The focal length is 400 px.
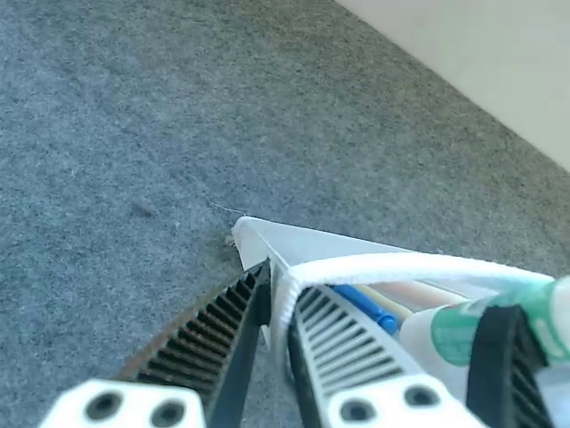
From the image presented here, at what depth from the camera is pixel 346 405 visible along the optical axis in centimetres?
7.5

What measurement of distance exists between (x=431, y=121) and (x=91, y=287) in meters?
0.38

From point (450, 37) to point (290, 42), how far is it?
17.2 cm

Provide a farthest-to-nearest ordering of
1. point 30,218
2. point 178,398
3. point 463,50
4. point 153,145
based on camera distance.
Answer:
point 463,50
point 153,145
point 30,218
point 178,398

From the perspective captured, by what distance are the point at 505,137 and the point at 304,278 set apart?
43.3cm

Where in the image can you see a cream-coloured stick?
(419, 292)

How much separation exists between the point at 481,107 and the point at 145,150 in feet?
1.18

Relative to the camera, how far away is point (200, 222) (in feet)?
1.06

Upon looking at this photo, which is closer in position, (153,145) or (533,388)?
(533,388)

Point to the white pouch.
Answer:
(307, 245)

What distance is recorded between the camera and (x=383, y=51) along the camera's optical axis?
0.49m

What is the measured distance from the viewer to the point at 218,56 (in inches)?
16.73

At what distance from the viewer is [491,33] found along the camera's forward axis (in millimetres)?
391

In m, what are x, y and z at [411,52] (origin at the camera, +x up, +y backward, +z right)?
(0.182, -0.461, 0.143)

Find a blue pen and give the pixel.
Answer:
[367, 308]

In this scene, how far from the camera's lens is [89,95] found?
35.9 centimetres

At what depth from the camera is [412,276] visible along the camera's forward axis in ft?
0.37

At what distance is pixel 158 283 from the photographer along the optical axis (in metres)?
0.29

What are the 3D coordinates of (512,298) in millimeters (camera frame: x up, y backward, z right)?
(-23, -105, 59)

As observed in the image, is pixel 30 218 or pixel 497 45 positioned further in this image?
pixel 497 45
